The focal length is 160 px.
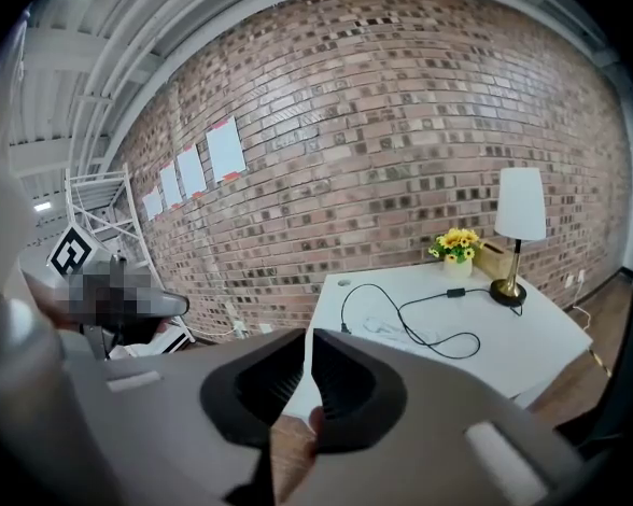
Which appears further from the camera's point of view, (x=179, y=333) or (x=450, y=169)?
(x=179, y=333)

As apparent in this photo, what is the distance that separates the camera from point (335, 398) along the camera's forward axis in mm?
77

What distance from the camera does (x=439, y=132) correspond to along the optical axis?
0.475 m

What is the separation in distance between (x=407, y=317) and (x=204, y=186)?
44.59 inches

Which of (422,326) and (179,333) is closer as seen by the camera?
(422,326)

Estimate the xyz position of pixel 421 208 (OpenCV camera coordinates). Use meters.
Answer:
(0.441, -0.185, 0.602)

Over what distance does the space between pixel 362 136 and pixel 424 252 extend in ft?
1.858

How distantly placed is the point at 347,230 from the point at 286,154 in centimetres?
43.4

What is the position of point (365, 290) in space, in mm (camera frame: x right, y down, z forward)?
(189, 144, 607)

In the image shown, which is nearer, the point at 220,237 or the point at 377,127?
the point at 377,127

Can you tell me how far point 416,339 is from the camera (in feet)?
1.062

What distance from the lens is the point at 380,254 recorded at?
708 mm

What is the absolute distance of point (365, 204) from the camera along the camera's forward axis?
0.649m

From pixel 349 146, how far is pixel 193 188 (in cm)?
91.3

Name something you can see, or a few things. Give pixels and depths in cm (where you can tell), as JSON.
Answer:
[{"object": "plug", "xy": [345, 326], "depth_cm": 44.8}, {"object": "lamp", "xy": [520, 216]}, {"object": "strip", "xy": [387, 325]}]

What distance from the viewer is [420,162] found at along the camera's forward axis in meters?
0.540

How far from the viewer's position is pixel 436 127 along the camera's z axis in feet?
1.542

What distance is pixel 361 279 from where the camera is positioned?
2.248 ft
